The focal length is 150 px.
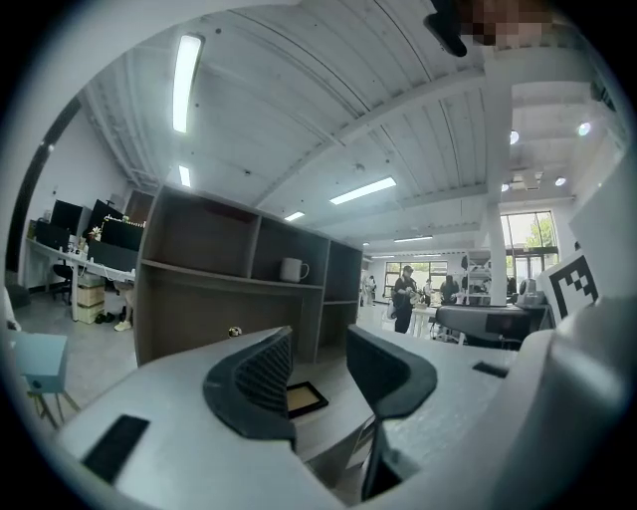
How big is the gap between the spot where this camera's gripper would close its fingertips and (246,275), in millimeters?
403

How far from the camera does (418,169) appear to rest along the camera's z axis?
198.4 centimetres

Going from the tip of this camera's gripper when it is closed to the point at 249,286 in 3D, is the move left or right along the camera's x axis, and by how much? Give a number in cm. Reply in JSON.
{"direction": "left", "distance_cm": 27.6}

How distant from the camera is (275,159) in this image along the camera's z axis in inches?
90.54

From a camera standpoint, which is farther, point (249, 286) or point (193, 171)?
point (193, 171)

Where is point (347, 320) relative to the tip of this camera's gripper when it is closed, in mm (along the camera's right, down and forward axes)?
(150, 318, 668)

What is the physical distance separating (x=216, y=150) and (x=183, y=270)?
9.496 feet

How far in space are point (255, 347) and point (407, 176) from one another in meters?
2.986

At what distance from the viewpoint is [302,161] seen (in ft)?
7.242

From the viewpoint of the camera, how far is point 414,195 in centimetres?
268.1

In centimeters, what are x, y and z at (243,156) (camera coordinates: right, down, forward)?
(-133.6, -169.8, 222.2)

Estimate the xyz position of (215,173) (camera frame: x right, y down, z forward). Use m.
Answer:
(-2.244, -1.718, 2.655)

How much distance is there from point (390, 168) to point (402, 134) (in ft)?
2.249

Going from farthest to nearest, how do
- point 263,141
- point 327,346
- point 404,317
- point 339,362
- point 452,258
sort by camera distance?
point 452,258 > point 404,317 > point 263,141 > point 327,346 > point 339,362

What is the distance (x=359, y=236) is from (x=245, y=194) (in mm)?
3903

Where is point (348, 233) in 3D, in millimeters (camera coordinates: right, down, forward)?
(1061, -692, 5259)

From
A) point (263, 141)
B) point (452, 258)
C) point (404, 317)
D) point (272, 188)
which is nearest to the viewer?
point (263, 141)

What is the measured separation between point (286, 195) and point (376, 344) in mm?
3797

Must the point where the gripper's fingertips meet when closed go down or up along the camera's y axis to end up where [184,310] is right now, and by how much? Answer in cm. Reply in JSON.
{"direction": "down", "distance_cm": 14.3}

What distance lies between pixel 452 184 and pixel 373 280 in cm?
389.4

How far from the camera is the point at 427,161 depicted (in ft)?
5.819

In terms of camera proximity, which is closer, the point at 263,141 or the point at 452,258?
the point at 263,141

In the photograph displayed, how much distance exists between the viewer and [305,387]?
39.1 centimetres

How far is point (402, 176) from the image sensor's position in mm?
2241

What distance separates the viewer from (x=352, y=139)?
1.530 meters

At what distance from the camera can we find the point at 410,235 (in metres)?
4.093
